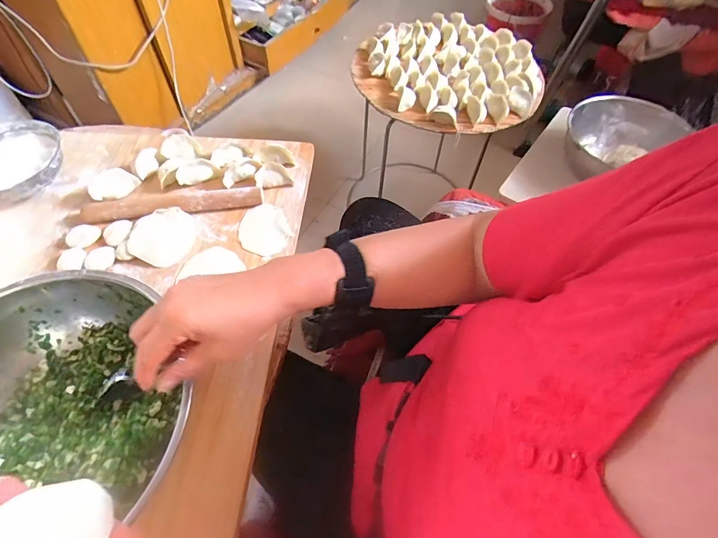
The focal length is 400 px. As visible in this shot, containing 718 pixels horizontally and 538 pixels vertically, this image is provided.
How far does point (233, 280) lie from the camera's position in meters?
0.312

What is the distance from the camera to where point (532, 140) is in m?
1.503

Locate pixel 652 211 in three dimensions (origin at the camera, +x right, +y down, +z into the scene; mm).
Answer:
(161, -32, 222)

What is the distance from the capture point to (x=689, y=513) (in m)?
0.164

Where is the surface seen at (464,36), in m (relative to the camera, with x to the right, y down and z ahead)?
(0.252, -0.558, 0.951)

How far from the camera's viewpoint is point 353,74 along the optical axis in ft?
2.894

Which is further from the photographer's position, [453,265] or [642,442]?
[453,265]

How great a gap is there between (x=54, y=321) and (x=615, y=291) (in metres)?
0.521

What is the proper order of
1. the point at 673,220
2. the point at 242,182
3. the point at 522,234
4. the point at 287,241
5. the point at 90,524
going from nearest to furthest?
the point at 673,220 → the point at 90,524 → the point at 522,234 → the point at 287,241 → the point at 242,182

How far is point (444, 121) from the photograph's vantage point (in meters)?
0.802

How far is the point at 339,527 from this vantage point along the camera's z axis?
51.1cm

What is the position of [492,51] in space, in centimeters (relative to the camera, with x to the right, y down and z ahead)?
(30.6, -49.9, 91.2)

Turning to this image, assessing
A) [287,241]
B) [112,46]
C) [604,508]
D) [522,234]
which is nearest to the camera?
[604,508]

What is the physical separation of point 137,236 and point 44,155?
0.669 feet

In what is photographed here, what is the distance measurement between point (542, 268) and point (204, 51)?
1.541 meters

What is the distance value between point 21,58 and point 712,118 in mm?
2038

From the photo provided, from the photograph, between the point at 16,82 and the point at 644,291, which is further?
the point at 16,82

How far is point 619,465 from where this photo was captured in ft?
0.633

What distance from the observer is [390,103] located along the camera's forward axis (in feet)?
2.728

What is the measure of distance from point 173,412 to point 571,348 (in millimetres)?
338

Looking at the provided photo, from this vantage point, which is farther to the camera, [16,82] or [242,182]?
[16,82]

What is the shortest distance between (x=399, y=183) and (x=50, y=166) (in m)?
1.052

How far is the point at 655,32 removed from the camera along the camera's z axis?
3.479 feet
